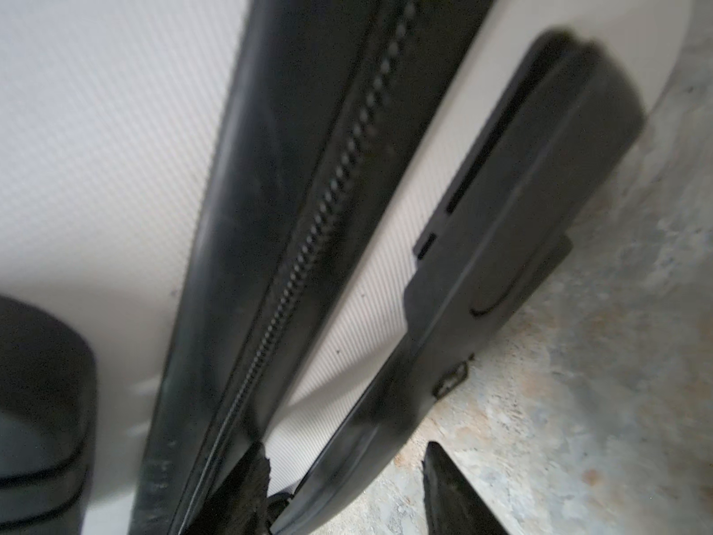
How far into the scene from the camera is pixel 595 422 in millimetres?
101

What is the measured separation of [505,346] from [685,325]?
5.1cm

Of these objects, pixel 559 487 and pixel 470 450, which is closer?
pixel 559 487

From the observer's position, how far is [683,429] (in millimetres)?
86

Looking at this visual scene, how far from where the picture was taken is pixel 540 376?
115 millimetres

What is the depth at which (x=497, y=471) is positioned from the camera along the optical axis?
0.122 m

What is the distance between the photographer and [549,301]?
0.117m

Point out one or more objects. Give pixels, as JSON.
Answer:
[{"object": "black handle", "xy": [528, 185]}]

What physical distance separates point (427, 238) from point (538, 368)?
0.083m

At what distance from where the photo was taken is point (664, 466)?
87 mm

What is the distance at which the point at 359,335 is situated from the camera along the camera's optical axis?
84mm

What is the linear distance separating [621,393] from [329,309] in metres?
0.097

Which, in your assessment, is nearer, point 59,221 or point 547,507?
point 59,221

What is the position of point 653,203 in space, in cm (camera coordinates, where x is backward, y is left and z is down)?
(-9.9, -9.0, -1.8)

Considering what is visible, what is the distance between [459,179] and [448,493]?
67mm

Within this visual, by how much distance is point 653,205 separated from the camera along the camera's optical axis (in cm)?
9.9

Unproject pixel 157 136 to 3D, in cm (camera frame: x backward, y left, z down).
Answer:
(-4.3, 2.9, -1.7)

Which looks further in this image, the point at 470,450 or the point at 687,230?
the point at 470,450
